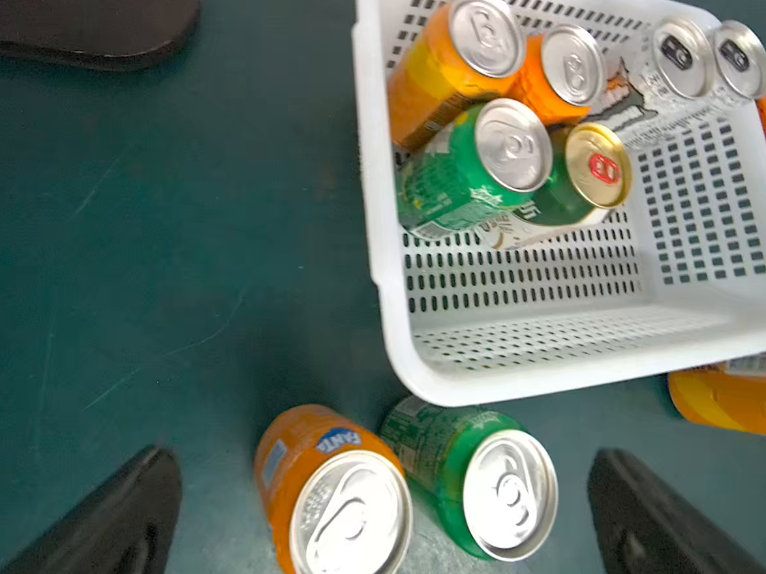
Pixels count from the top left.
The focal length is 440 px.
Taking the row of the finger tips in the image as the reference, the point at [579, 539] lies below it.
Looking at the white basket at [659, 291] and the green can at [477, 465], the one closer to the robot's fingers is the green can.
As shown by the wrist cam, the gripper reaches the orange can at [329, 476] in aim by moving down.
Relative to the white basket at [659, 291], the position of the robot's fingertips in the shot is lower.
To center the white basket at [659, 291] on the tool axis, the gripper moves 257 mm right and 148 mm down.
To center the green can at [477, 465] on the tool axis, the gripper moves 45 mm right and 106 mm down.
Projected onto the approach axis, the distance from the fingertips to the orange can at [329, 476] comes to 59 mm.
